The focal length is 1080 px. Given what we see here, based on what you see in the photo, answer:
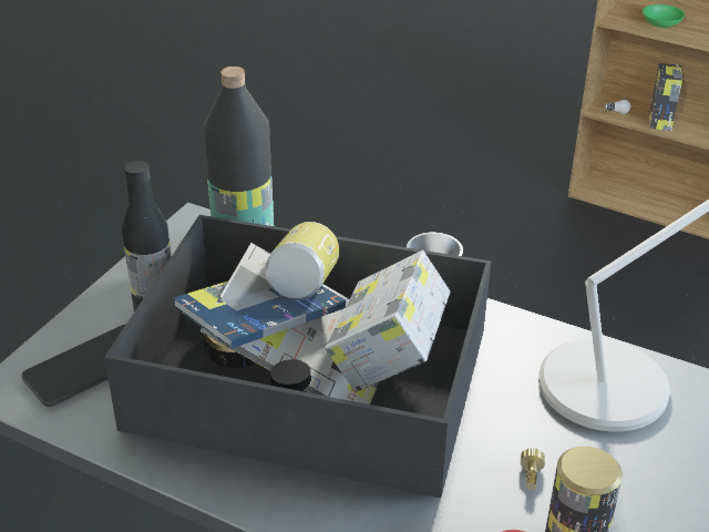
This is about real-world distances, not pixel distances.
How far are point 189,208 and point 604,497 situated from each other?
852mm

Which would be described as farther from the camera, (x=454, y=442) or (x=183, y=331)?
(x=183, y=331)

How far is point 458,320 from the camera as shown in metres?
1.45

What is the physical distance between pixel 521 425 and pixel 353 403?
0.832 feet

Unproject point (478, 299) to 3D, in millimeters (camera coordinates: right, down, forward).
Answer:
(151, 41, 1325)

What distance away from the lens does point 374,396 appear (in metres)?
1.36

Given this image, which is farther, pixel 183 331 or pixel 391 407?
pixel 183 331

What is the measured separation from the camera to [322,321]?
1.37m

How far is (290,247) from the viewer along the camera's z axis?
4.319 feet

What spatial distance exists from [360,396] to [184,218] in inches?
19.50

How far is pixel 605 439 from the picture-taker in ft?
4.28

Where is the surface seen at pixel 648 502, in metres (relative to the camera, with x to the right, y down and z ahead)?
(0.333, 0.268, 1.228)

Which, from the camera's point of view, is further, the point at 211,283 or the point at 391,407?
the point at 211,283

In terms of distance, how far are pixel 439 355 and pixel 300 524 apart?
1.073ft

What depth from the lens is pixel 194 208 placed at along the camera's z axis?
5.547ft

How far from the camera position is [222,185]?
144.8 centimetres

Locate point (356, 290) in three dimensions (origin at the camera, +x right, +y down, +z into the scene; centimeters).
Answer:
(0.2, 3.2, 136.6)

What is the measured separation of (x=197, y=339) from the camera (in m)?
1.44

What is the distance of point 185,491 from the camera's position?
48.57 inches

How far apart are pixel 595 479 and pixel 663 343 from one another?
1843mm

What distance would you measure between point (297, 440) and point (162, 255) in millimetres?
336
